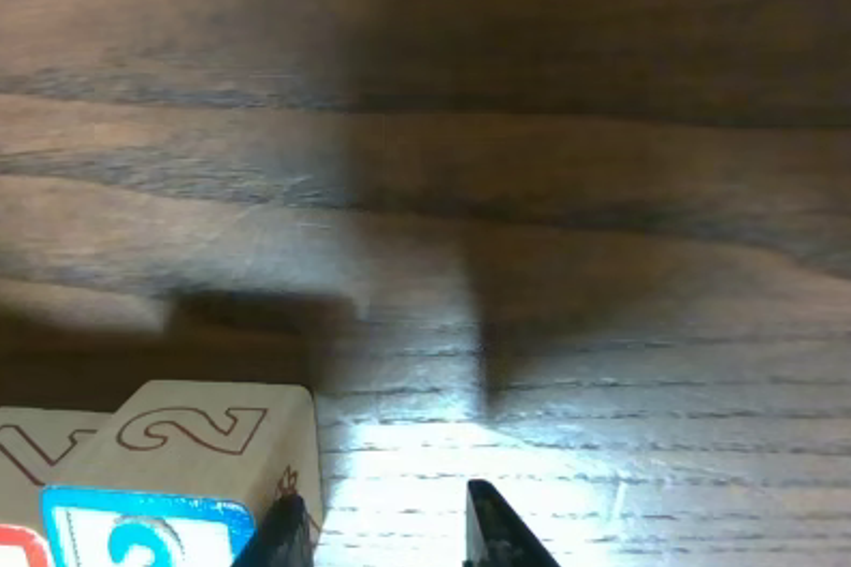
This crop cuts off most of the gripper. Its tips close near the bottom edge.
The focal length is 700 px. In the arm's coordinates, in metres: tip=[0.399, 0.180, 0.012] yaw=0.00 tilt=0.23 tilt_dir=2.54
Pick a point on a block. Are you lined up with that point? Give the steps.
Block: pixel (157, 503)
Spot straight below the gripper: (385, 470)
Error right in the picture ~ -0.024 m
Error up in the picture ~ 0.011 m, ignoring height (the point only appears below the landing spot because of the viewpoint)
Picture right, in the arm's axes = (cos(yaw), sin(yaw)) = (cos(0.00), sin(0.00)) = (1.000, 0.000)
Picture up, in the arm's axes = (-sin(yaw), cos(yaw)) = (0.000, 1.000)
Move = error right * picture right + error up * picture up = -0.024 * (1.000, 0.000) + 0.011 * (0.000, 1.000) = (-0.024, 0.011) m
New position = tip + move = (0.399, 0.180) + (-0.024, 0.011) = (0.375, 0.191) m
Length of the move = sqrt((-0.024)**2 + 0.011**2) = 0.026 m
Lined up (within 0.02 m)? 0.026 >= 0.02, so no
